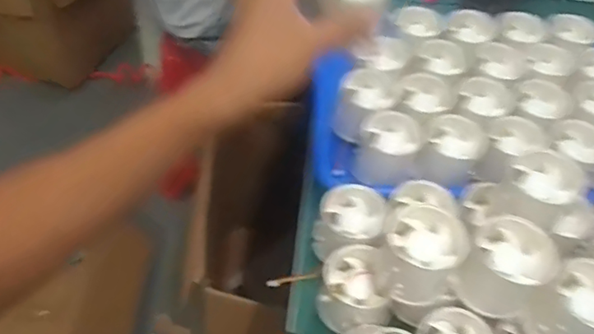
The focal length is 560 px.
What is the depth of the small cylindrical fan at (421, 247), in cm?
39.7
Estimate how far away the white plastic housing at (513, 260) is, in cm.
39.3
